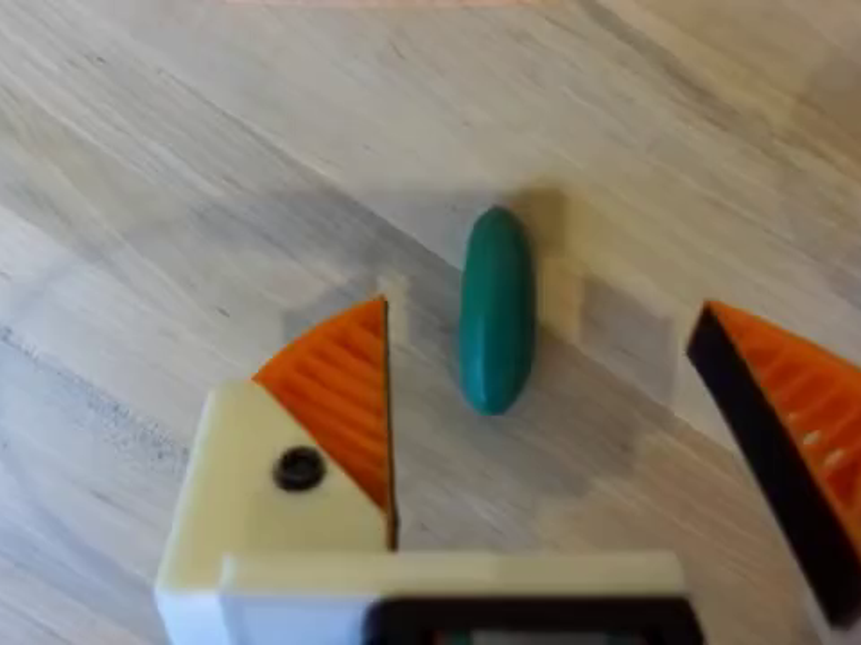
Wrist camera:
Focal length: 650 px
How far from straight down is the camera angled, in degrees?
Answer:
approx. 7 degrees
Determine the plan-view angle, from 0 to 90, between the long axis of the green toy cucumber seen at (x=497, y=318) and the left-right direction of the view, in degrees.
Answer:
approx. 89 degrees
